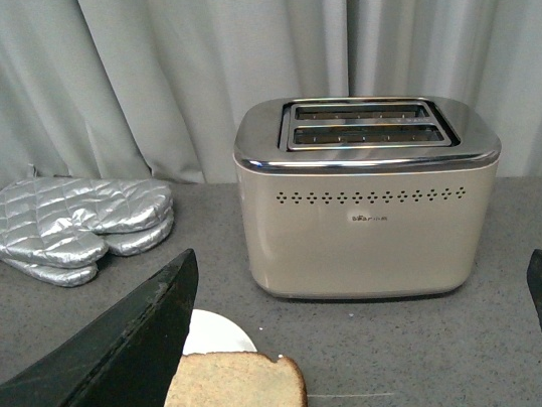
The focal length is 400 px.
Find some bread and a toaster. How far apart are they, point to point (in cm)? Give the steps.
Bread: pixel (242, 379), depth ≈ 33.6 cm
Toaster: pixel (365, 192), depth ≈ 34.9 cm
Difference in the image plane ≈ 18.9 cm
Depth difference = 34.9 - 33.6 = 1.3 cm
Distance = √(difference in the image plane² + depth difference²) = √(18.9² + 1.3²) = 18.9 cm
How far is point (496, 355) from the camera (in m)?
0.382
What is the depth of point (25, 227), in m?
0.492
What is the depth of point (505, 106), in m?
0.617
